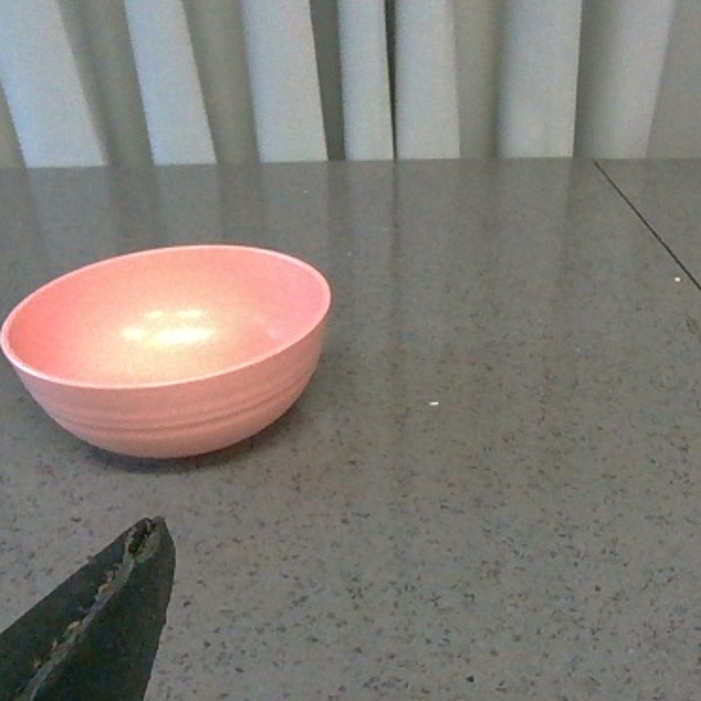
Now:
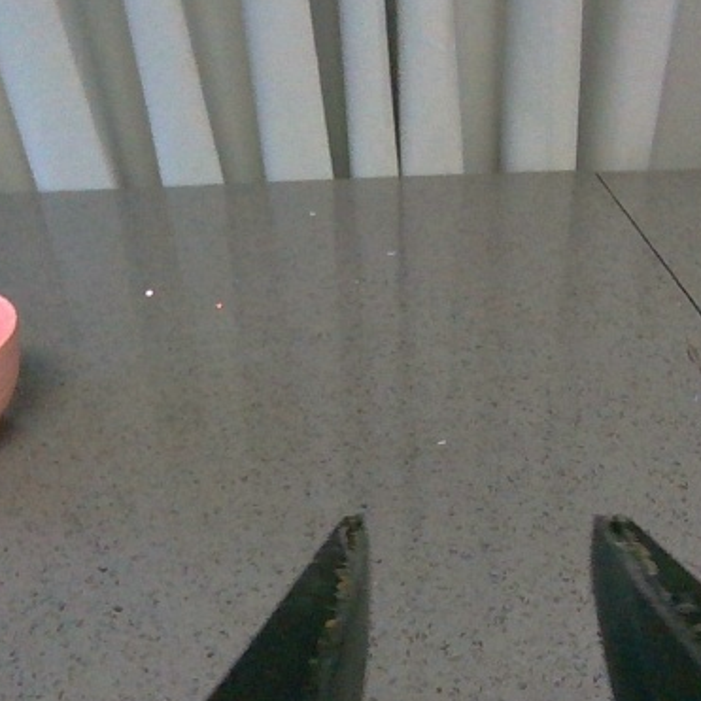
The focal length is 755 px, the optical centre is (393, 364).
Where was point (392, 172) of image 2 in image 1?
[387, 156]
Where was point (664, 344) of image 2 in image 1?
[662, 316]
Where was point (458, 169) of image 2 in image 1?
[454, 153]
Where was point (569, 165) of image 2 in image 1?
[566, 152]
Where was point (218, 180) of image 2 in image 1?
[211, 160]
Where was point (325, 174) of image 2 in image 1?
[320, 156]
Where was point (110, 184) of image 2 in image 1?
[101, 161]
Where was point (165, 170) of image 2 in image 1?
[157, 151]
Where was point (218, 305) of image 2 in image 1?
hidden
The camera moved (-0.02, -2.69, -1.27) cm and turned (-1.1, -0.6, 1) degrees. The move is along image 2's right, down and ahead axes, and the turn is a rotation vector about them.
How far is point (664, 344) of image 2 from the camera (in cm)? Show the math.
In image 1: (662, 316)
Lens distortion: small
Without the rotation = (662, 316) rotated by (1.1, 0.6, -1) degrees = (670, 296)
Shift in y = 296 - 344 = -48 px
Pixels from centre = 296 - 364 = -68 px
Depth = (focal length * move down - pixels from centre * move ahead) / shift = (755 * (-2.69) - (-68) * (-1.27)) / (-48) = (-2030.95 - 86.36) / (-48) = -2117.31 / (-48) = 44.1 cm
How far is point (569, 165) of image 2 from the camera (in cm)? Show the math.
In image 1: (566, 152)
Lens distortion: small
Without the rotation = (566, 152) rotated by (1.1, 0.6, -1) degrees = (571, 133)
Shift in y = 133 - 165 = -32 px
Pixels from centre = 133 - 364 = -231 px
Depth = (focal length * move down - pixels from centre * move ahead) / shift = (755 * (-2.69) - (-231) * (-1.27)) / (-32) = (-2030.95 - 293.37) / (-32) = -2324.32 / (-32) = 72.6 cm
